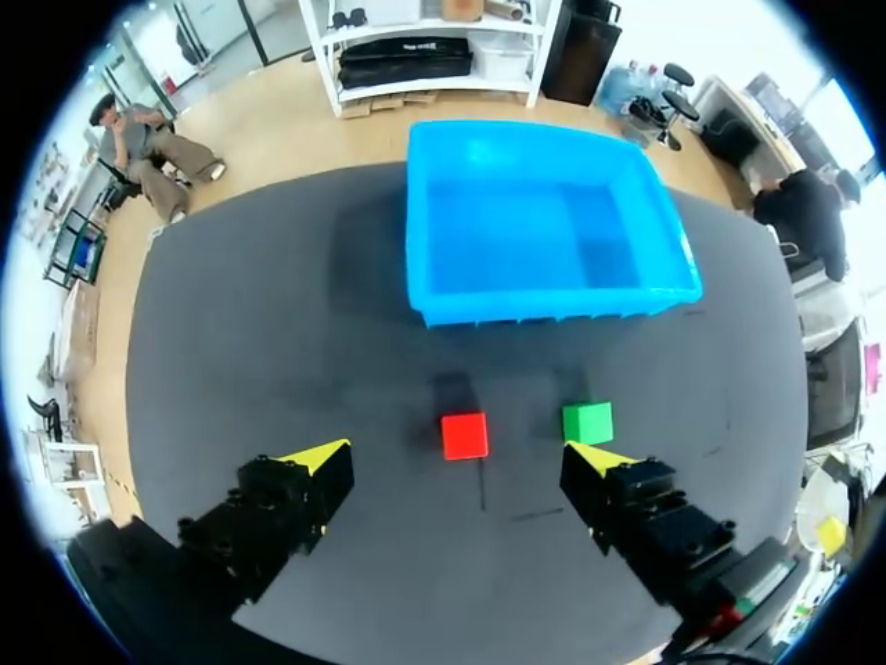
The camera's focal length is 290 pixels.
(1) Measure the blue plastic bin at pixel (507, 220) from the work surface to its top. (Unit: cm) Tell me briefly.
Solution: It's 7 centimeters tall.
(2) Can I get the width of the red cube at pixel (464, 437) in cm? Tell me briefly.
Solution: Best guess: 3 centimeters.
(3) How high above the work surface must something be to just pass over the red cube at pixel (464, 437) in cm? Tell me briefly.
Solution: Its top is 3 centimeters up.
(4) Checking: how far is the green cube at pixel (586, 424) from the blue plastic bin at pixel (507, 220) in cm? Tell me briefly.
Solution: Roughly 19 centimeters.
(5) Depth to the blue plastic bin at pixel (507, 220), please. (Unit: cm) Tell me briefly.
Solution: The blue plastic bin at pixel (507, 220) sits about 25 centimeters away.
